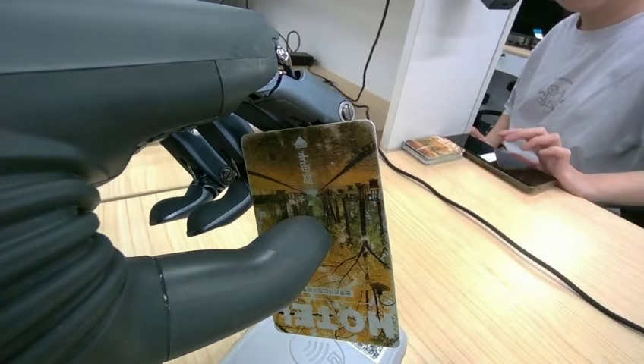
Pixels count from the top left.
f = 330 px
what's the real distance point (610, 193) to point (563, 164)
8.4 centimeters.
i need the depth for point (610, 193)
49.3 centimeters.
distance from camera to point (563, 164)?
49.3 centimeters.
